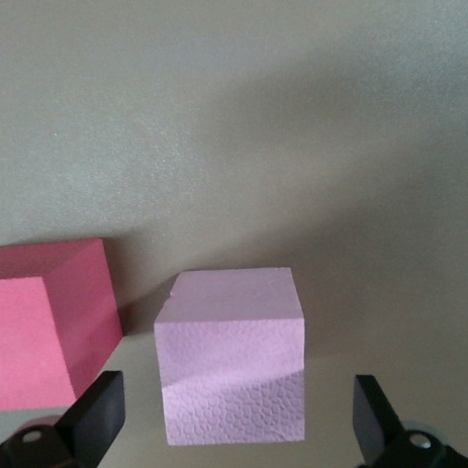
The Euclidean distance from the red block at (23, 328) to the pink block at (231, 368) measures 86 millimetres.
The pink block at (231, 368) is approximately 60 millimetres in width.
